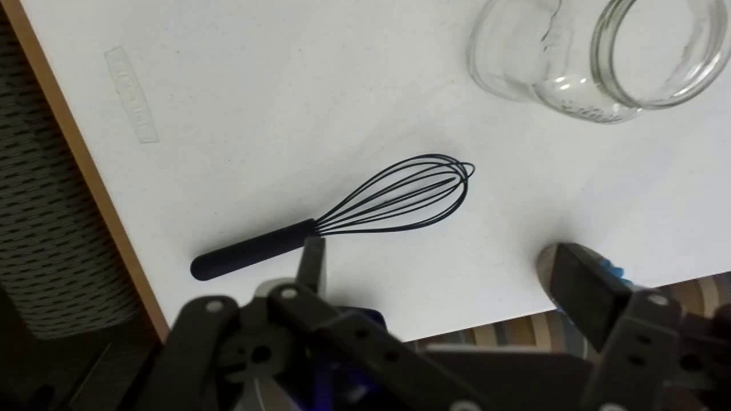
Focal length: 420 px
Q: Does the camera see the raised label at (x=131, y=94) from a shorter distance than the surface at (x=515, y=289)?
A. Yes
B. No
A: A.
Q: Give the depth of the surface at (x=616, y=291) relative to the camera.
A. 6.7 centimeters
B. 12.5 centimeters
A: B.
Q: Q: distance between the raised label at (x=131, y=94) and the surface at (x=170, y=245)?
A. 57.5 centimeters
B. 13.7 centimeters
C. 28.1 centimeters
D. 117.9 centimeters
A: B.
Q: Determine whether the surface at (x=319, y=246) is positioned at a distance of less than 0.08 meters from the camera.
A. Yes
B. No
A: B.
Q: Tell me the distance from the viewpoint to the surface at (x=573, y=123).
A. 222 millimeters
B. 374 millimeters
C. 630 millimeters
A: B.
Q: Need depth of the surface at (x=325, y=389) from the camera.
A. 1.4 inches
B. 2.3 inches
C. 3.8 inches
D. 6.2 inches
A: C.
